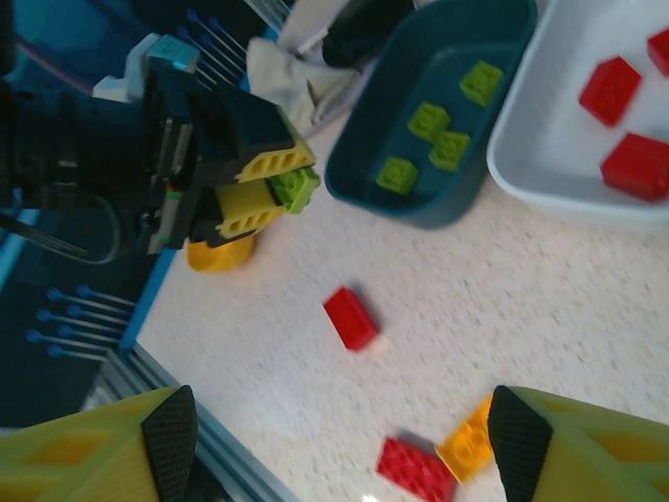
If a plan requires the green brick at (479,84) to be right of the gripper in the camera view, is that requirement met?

Yes.

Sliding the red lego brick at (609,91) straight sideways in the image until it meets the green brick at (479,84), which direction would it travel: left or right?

Left.

